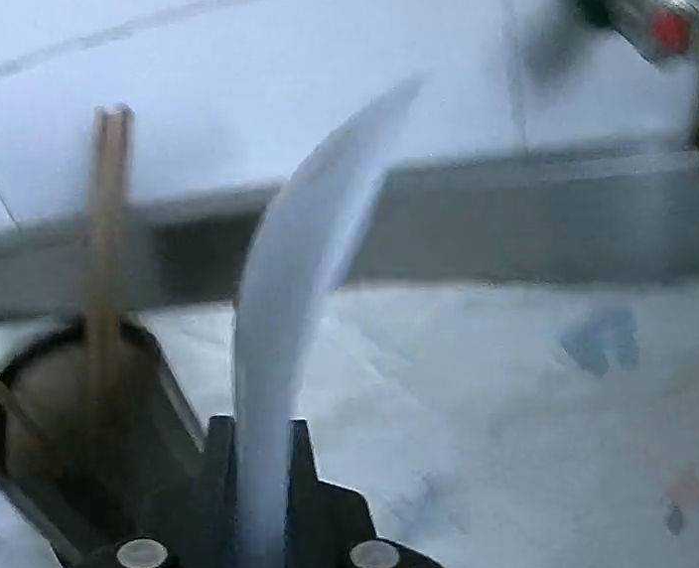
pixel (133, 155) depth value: 33.7 cm
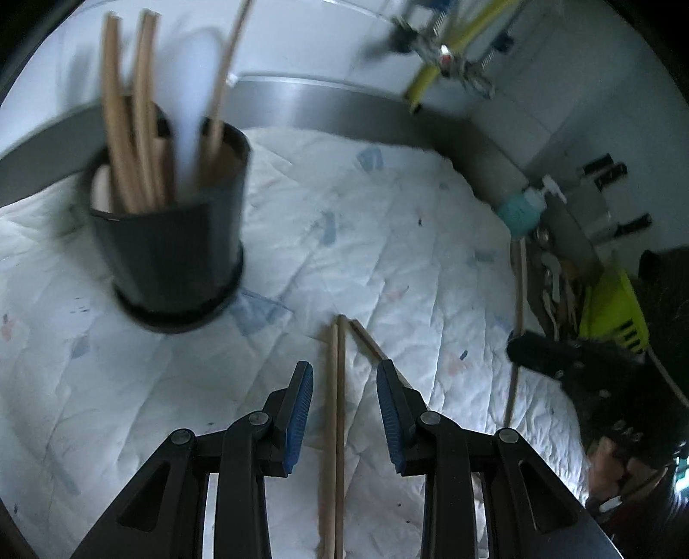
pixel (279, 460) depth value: 6.6 cm
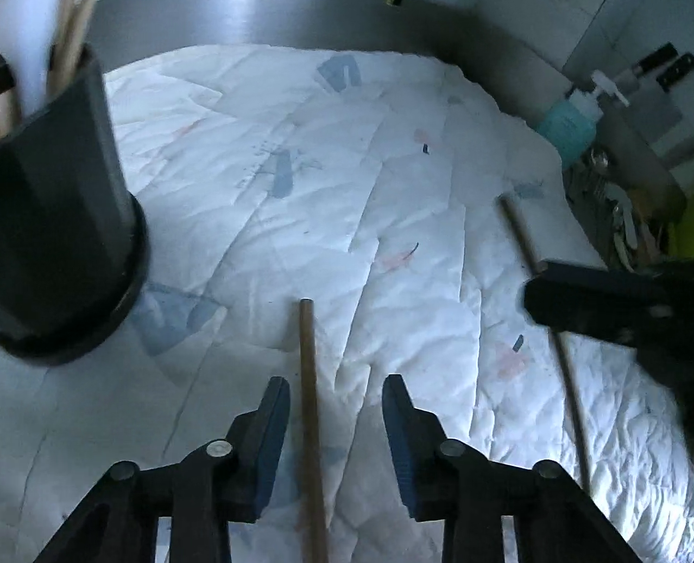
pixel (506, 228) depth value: 24.7 cm
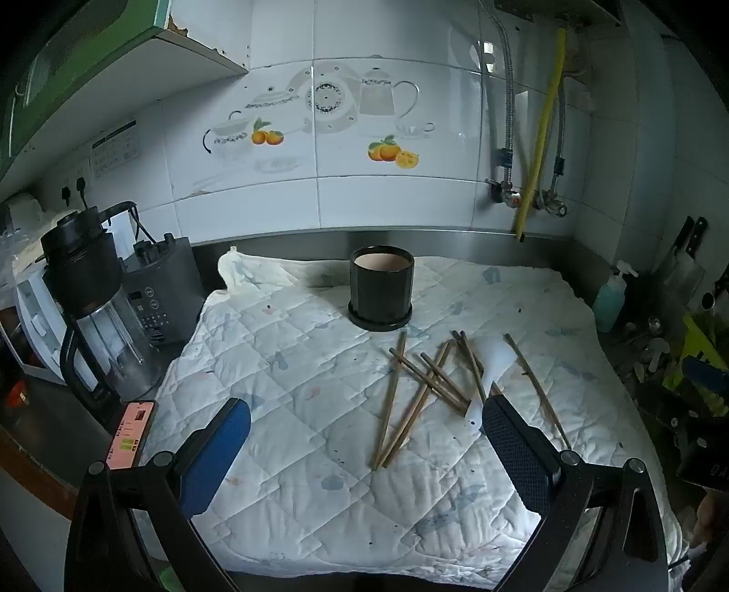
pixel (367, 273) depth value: 41.3 cm
